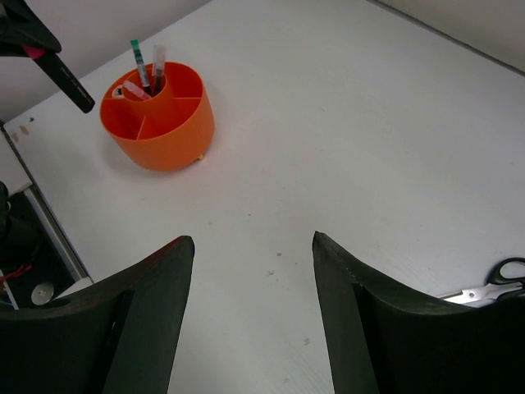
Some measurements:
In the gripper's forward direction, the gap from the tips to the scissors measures 7.6 cm.
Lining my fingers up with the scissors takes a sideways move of 27.7 cm to the right.
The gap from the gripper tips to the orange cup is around 34.6 cm.
